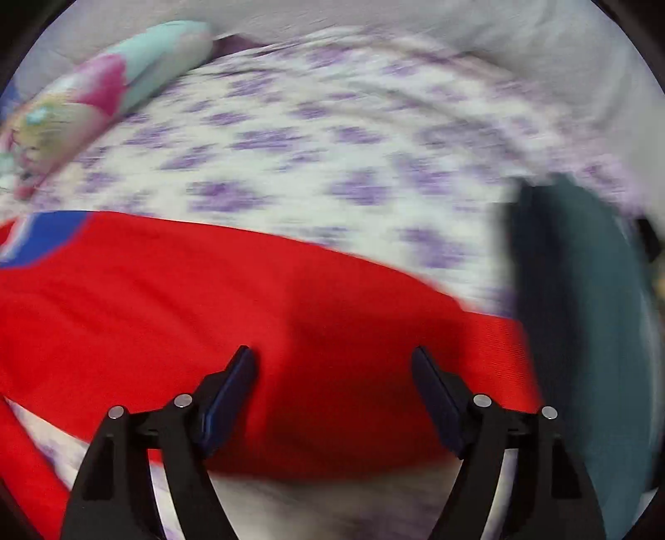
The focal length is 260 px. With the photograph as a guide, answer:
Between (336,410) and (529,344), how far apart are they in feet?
0.41

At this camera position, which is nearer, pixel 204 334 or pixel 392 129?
pixel 204 334

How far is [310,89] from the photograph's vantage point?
0.828ft

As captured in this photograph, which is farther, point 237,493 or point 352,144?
point 352,144

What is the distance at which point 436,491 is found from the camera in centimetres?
8.1

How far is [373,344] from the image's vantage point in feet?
0.38

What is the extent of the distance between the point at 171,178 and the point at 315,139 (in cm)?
12.6

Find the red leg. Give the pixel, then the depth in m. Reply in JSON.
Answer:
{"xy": [249, 324], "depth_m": 0.108}

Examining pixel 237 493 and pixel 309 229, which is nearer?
pixel 237 493

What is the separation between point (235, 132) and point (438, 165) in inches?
7.61

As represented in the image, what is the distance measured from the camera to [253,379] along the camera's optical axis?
3.83 inches

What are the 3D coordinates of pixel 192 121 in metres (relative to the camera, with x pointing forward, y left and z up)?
(0.204, 0.153, 0.176)

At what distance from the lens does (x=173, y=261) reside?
11.7cm

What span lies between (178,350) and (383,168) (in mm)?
188

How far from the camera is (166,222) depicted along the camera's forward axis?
5.09 inches

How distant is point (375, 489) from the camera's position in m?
0.08

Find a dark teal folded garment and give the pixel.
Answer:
(581, 324)

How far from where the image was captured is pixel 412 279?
0.14 meters

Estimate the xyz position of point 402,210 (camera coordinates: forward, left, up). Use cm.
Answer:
(16.6, -4.7, 5.0)
